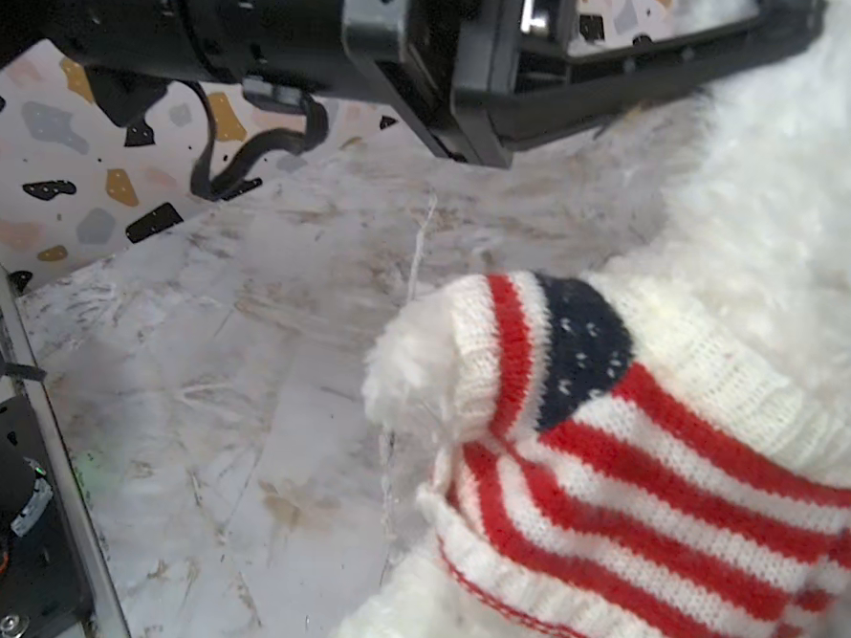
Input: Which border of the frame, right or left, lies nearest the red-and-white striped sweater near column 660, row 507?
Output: right
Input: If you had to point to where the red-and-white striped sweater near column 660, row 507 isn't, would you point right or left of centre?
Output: left
